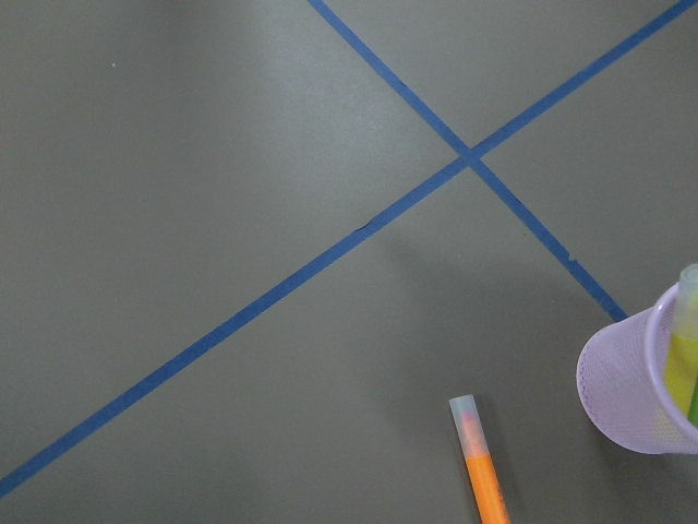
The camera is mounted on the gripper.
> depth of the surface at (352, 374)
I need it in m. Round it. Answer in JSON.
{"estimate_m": 0.33}
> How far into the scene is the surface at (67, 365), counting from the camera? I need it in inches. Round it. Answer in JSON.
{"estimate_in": 13}
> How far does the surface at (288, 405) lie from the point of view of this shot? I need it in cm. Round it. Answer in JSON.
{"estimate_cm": 33}
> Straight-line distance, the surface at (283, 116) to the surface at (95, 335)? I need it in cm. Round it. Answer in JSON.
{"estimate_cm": 21}
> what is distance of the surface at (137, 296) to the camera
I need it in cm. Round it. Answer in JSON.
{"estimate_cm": 36}
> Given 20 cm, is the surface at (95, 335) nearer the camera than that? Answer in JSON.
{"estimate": false}
